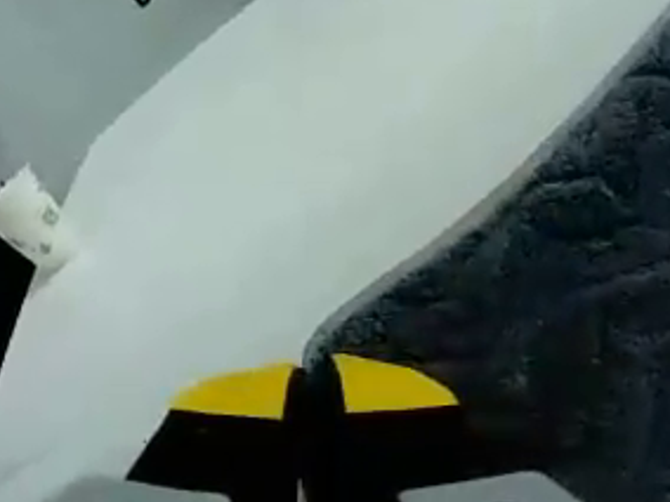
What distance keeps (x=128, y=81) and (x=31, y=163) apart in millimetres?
665

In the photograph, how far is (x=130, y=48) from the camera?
2.154 meters

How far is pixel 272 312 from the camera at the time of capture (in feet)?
0.613

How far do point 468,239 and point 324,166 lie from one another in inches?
4.31

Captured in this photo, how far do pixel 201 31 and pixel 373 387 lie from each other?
2499 millimetres

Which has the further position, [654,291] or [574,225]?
[574,225]

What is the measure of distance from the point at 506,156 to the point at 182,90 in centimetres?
51.0

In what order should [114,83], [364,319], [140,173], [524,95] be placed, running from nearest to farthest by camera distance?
[364,319], [524,95], [140,173], [114,83]

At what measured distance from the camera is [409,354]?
0.128 metres

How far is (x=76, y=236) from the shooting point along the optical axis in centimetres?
41.8

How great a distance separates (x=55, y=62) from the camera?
6.668 ft

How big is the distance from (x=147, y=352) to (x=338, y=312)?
113mm

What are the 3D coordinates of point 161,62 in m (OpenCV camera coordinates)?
(-0.867, -0.915, 2.241)

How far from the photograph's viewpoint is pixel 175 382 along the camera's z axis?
0.628 feet

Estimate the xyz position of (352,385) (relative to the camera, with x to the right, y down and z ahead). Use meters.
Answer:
(0.004, 0.028, 0.099)

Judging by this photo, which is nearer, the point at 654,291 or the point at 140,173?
the point at 654,291

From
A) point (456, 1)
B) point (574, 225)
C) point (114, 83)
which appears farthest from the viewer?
point (114, 83)

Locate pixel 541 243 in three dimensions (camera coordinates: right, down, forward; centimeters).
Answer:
(5.5, 0.0, 12.6)

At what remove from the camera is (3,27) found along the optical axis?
1.844m

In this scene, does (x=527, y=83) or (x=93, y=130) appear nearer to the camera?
(x=527, y=83)

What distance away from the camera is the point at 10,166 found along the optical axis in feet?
6.912

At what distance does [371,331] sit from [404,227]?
0.048 metres

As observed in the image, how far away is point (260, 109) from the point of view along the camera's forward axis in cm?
34.7
